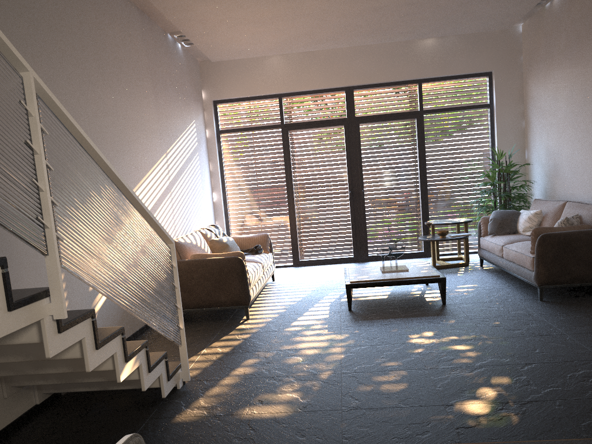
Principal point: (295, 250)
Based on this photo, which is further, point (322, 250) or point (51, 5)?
point (322, 250)

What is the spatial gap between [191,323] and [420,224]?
4654 mm

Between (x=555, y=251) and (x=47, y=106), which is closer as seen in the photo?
(x=47, y=106)

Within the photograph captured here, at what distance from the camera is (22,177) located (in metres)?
1.92

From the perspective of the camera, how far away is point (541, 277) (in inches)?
202

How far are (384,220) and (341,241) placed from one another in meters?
0.80

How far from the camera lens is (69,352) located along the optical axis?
2.47m

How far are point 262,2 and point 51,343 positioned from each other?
15.8 ft

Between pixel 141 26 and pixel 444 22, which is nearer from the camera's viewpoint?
pixel 141 26

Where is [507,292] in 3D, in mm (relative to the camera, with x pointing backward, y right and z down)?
(-5650, 2339, 471)

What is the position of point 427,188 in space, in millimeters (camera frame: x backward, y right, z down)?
(-8478, 2178, -1017)

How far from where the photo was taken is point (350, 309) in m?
5.46

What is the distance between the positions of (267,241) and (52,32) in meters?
4.01

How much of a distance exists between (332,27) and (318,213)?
9.96ft

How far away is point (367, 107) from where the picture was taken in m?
8.46

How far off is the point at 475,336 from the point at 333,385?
4.86 ft

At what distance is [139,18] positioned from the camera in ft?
19.3

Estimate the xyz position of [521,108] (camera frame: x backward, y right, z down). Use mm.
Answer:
(-8102, 3573, -2235)

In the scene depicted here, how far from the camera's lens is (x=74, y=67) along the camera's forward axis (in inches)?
169

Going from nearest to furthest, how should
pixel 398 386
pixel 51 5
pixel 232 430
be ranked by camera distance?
pixel 232 430 < pixel 398 386 < pixel 51 5

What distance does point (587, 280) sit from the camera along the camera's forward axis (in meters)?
5.10

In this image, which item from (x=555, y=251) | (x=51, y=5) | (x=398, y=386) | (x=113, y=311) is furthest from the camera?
(x=555, y=251)

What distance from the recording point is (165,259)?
3401 millimetres
